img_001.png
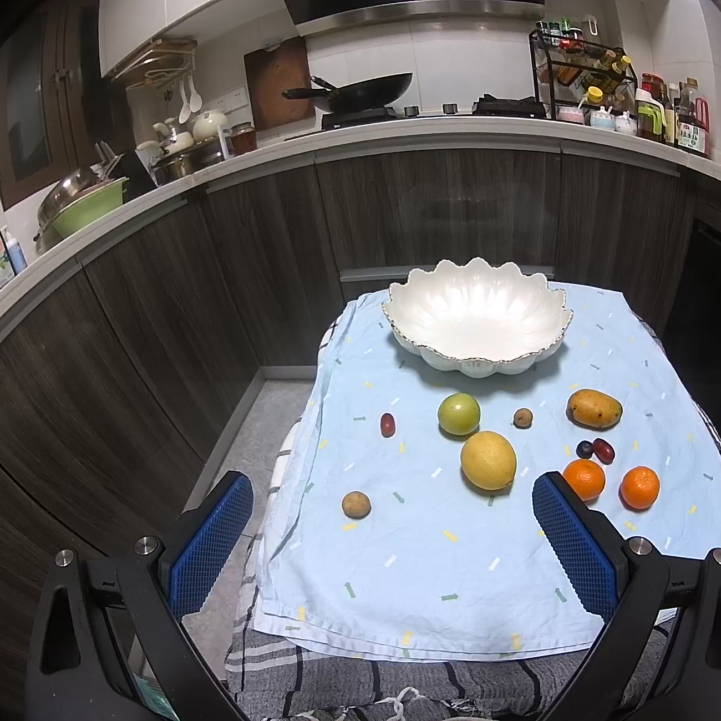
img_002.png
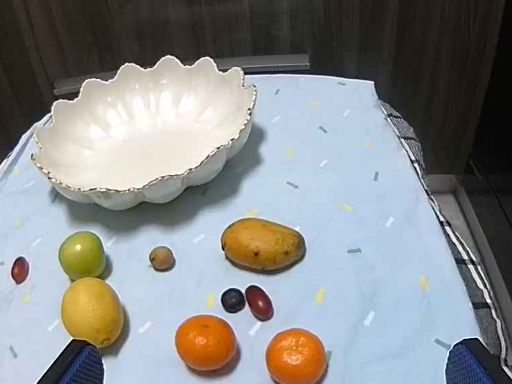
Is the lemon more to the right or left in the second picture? Left
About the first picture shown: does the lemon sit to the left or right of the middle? Right
